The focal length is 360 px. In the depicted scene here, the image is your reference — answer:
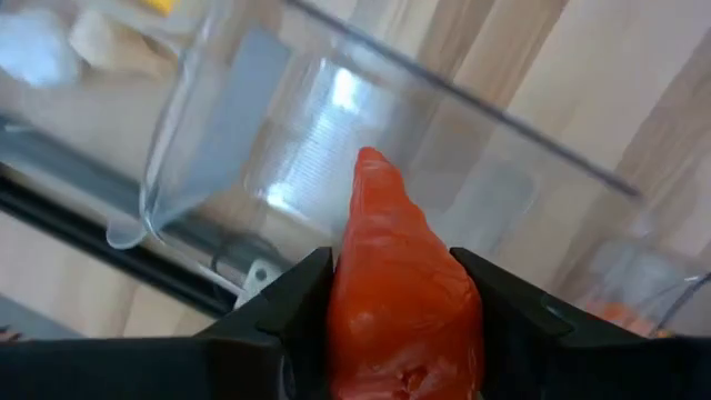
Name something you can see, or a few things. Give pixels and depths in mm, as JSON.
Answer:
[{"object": "carrot", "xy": [402, 277], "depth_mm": 79}]

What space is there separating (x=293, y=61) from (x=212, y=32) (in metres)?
0.099

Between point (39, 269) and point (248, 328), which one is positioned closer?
point (248, 328)

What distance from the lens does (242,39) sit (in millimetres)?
273

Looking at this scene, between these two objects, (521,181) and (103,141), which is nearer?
(521,181)

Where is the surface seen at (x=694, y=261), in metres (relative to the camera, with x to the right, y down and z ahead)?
(0.255, 0.044, 0.271)

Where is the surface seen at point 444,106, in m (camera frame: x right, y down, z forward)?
(0.064, -0.072, 0.267)

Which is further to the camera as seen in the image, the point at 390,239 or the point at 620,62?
the point at 620,62

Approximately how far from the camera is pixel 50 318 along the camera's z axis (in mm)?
365

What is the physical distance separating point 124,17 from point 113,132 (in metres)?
0.096

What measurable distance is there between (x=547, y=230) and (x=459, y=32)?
163mm

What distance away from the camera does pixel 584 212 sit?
10.74 inches

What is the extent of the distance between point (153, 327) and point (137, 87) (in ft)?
0.741

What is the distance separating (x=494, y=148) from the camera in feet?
0.885

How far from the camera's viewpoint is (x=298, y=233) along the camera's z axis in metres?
0.308

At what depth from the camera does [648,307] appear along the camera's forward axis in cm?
28.4

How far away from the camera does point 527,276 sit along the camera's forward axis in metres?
0.291

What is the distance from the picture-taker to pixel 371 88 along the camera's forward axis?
10.63 inches
